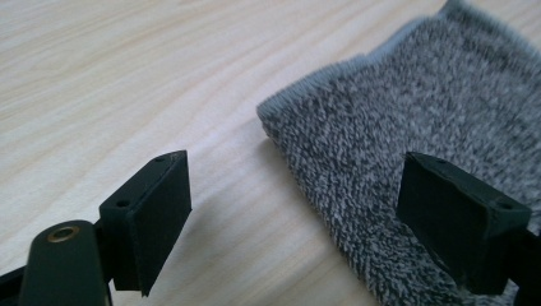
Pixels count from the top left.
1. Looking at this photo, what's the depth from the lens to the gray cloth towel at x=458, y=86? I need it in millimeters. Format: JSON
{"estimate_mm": 141}
